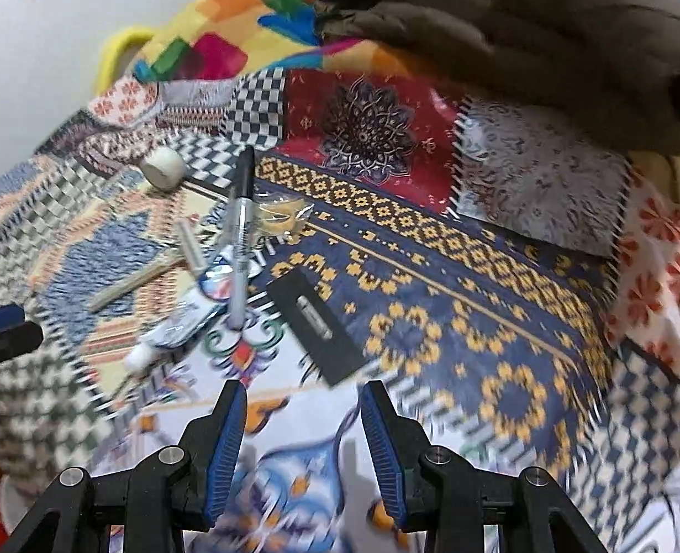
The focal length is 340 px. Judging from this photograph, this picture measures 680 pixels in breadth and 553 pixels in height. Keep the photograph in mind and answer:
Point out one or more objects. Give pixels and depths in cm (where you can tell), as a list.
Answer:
- crumpled clear wrapper [280,212]
- flat black card [316,323]: 18.9 cm

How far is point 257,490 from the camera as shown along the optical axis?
139 millimetres

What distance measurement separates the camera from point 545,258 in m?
0.241

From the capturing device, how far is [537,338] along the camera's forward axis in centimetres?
17.5

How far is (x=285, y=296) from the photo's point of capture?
0.200 meters

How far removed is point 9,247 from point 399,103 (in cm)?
48.1

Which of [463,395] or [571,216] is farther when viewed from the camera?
[571,216]

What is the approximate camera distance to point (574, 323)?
0.177m

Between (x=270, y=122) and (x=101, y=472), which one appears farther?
(x=270, y=122)

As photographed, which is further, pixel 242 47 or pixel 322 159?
pixel 242 47

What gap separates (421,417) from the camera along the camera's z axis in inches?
6.16

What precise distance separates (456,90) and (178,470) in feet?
1.078

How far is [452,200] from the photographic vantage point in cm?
28.8

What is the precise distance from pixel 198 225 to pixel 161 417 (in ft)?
0.478

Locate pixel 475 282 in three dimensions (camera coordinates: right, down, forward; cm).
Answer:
(8.4, 0.2, 19.8)

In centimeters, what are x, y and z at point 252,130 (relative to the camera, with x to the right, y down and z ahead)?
(-10.4, -18.5, 39.1)

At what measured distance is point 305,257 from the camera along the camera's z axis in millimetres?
217

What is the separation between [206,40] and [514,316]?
2.023ft
